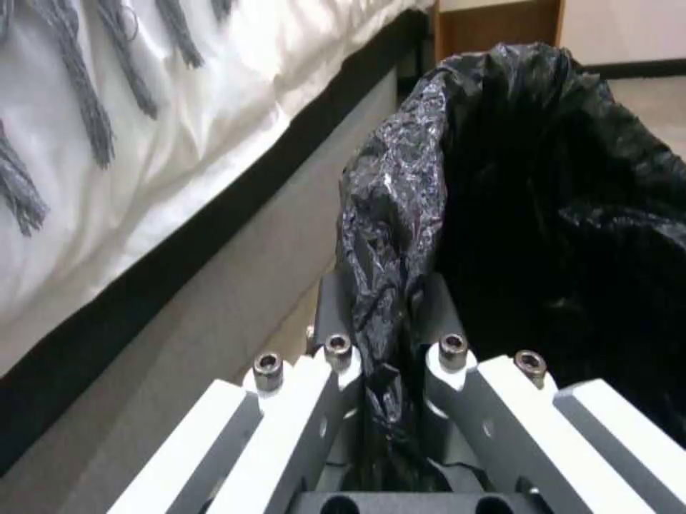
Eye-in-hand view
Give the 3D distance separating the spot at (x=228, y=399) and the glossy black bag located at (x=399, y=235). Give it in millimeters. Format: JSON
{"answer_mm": 58}
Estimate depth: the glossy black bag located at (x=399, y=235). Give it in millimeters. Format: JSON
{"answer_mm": 106}
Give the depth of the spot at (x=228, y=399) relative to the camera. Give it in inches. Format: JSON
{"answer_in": 3.3}
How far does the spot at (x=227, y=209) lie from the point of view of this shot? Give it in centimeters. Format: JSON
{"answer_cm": 46.9}
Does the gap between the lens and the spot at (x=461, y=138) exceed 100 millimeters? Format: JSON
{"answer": true}
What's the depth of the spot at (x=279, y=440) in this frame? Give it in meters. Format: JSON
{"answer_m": 0.071}
